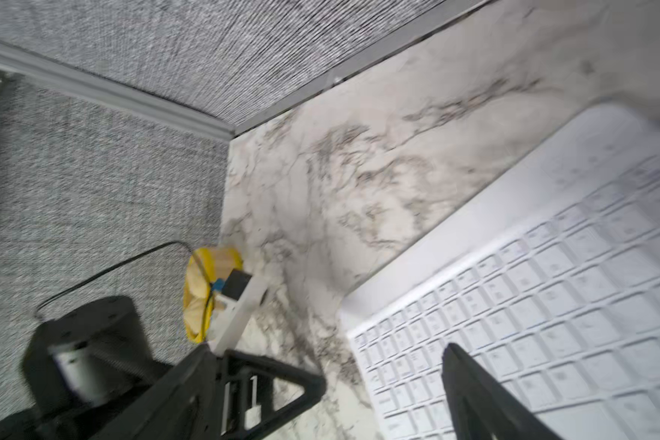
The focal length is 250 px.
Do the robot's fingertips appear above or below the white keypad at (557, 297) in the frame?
below
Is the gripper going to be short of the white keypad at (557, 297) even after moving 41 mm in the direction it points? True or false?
true
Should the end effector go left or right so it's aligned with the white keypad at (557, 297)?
right
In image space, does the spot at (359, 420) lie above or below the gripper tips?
below
